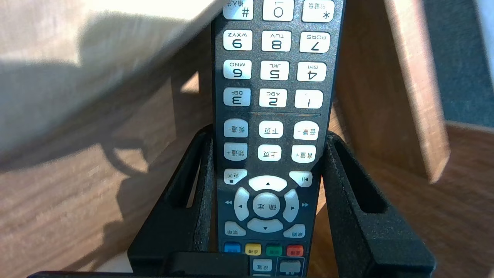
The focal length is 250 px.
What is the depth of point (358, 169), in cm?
8.6
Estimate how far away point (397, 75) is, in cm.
11.9
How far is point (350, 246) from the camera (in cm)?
7.1
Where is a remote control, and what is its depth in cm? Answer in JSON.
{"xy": [276, 35], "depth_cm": 8.5}
